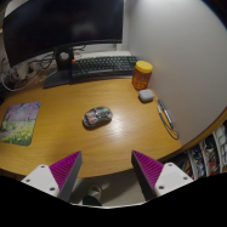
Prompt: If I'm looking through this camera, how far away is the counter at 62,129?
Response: Roughly 0.341 m.

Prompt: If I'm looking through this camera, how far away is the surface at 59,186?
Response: Roughly 0.067 m.

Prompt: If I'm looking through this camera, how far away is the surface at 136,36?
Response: Roughly 0.472 m.

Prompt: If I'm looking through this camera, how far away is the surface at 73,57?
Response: Roughly 0.478 m.

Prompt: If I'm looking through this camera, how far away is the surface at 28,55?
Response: Roughly 0.291 m.

